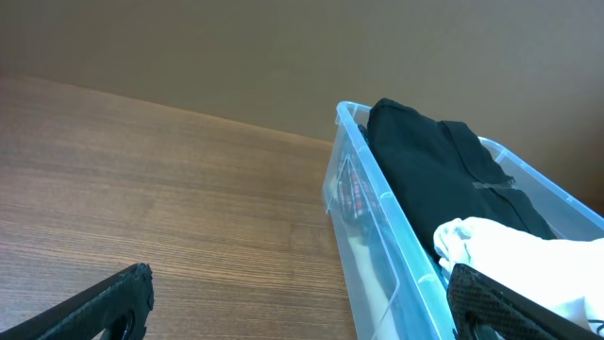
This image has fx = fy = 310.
**Question:** How far does the container at [377, 217] sit to either side of the jaws?
A: right: 6.1 centimeters
B: left: 6.1 centimeters
**Answer:** A: right: 6.1 centimeters

**Question:** By how much should the gripper move forward to bring its tips level with the container at [377, 217]?
A: 6.4 centimeters
B: 13.6 centimeters
**Answer:** B: 13.6 centimeters

